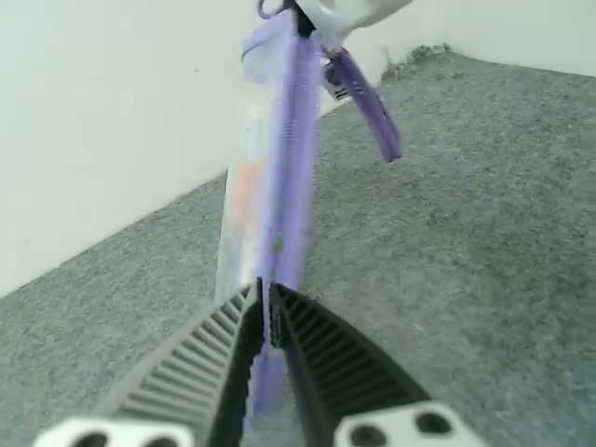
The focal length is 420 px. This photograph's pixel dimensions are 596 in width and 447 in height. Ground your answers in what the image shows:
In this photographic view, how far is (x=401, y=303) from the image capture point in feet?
1.072

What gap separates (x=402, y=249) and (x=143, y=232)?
0.917ft

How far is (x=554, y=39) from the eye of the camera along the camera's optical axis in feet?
1.842

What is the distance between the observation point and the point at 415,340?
0.299 metres

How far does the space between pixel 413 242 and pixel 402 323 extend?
89 millimetres

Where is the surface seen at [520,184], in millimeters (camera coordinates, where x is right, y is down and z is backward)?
(217, -37, -411)

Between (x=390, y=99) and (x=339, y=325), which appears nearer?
(x=339, y=325)

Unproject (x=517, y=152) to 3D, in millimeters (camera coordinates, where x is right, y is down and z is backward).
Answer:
(236, -76, -454)

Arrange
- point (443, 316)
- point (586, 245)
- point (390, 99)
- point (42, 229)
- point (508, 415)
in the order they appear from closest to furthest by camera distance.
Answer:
point (508, 415) → point (443, 316) → point (586, 245) → point (42, 229) → point (390, 99)

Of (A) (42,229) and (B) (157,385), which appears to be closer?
(B) (157,385)

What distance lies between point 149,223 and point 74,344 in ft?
0.524

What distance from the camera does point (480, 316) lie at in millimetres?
305

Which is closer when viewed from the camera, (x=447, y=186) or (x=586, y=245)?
(x=586, y=245)

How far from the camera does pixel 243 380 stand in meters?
0.102

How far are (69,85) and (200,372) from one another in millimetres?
396

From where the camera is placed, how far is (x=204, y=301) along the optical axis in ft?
1.204

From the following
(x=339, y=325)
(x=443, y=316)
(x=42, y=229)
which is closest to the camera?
(x=339, y=325)

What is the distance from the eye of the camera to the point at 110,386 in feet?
1.036

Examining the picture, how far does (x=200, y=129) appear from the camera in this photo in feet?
1.642

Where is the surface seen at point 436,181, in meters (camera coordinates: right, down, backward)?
(0.146, -0.044, -0.441)

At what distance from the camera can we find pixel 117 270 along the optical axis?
422 mm

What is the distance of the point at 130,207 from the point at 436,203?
0.331 m

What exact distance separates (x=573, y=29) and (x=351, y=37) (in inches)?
11.21
